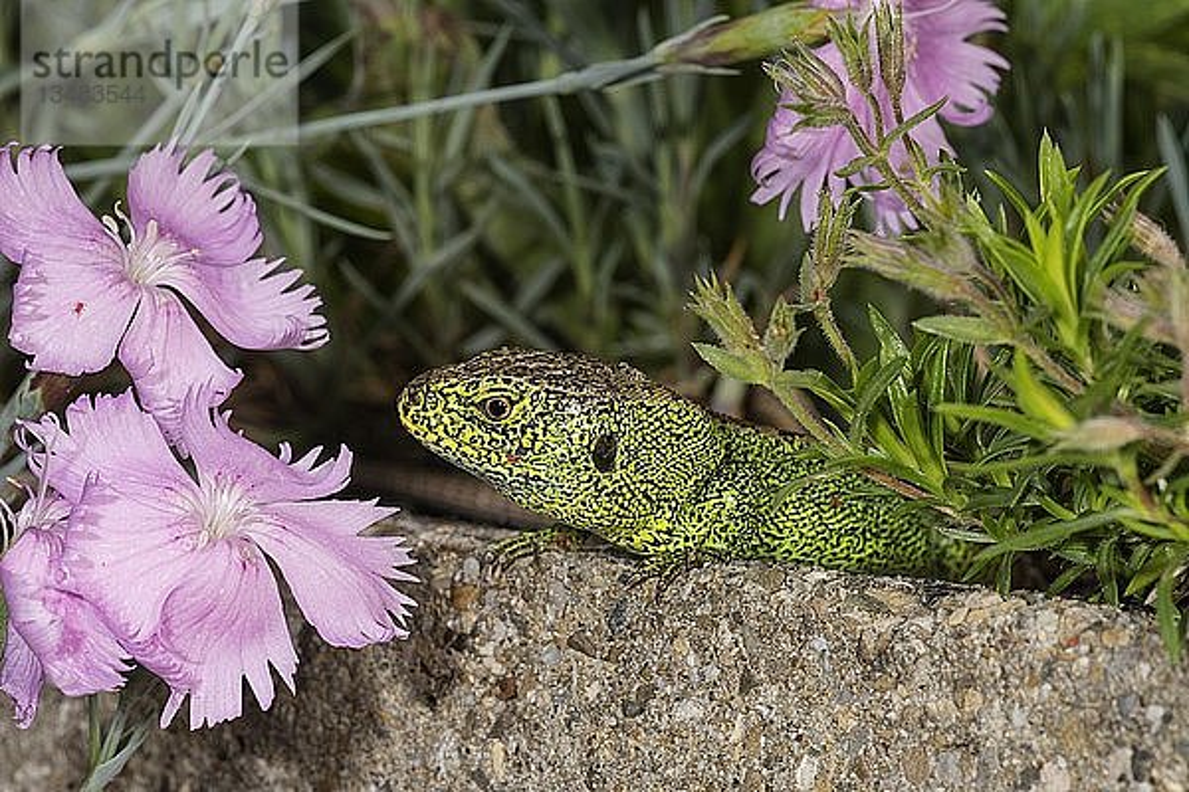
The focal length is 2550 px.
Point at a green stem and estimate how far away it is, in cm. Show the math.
Pixel: (476, 98)
Endpoints: (230, 141), (658, 66)
Size in pixels = sqrt((658 - 230)**2 + (141 - 66)**2) = 435 px
Physical size ~ 4.4 cm
Depth = focal length * physical size / size in pixels = 2550 * 4.4 / 435 = 25.8 cm
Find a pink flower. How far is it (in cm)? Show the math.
Pixel: (216, 551)
Endpoints: (30, 428), (403, 634)
Size in pixels = sqrt((403 - 30)**2 + (634 - 428)**2) = 426 px
Physical size ~ 3.6 cm
Depth = focal length * physical size / size in pixels = 2550 * 3.6 / 426 = 21.5 cm
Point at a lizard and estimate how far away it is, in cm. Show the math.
Pixel: (662, 470)
Endpoints: (401, 395), (968, 561)
Size in pixels = sqrt((968 - 401)**2 + (561 - 395)**2) = 591 px
Physical size ~ 5.5 cm
Depth = focal length * physical size / size in pixels = 2550 * 5.5 / 591 = 23.7 cm
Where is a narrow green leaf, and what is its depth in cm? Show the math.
Pixel: (1055, 533)
Endpoints: (979, 553), (1132, 511)
Size in pixels = sqrt((1132 - 979)**2 + (553 - 511)**2) = 159 px
Physical size ~ 1.3 cm
Depth = focal length * physical size / size in pixels = 2550 * 1.3 / 159 = 20.8 cm
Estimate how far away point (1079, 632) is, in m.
0.207
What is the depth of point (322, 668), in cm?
25.0
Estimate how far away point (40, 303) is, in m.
0.219
